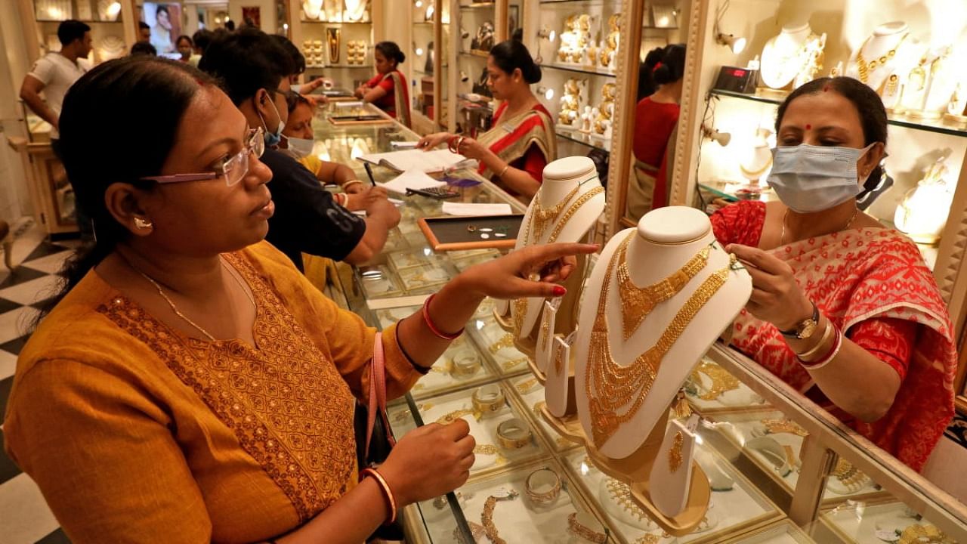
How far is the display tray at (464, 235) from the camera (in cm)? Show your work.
Edges: (418, 226), (522, 222)
Real size ~ 30.1 cm
Size in pixels = sqrt((522 - 418)**2 + (226 - 222)**2) = 104 px
Focal length ~ 620 px
Distance = focal length * real size / size in pixels = 620 * 30.1 / 104 = 179.4 cm
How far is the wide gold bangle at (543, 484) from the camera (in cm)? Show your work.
Edges: (542, 467), (542, 506)
Real size ~ 6.2 cm
Size in pixels = 506 - 467 = 39 px
Distance = focal length * real size / size in pixels = 620 * 6.2 / 39 = 98.6 cm
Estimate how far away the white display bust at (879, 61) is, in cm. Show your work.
Edges: (908, 25), (861, 81)
Real size ~ 24.5 cm
Size in pixels = sqrt((908 - 861)**2 + (81 - 25)**2) = 73 px
Distance = focal length * real size / size in pixels = 620 * 24.5 / 73 = 208.1 cm
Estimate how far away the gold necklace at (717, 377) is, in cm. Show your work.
Edges: (703, 359), (738, 388)
Real size ~ 8.0 cm
Size in pixels = sqrt((738 - 703)**2 + (388 - 359)**2) = 45 px
Distance = focal length * real size / size in pixels = 620 * 8.0 / 45 = 110.2 cm
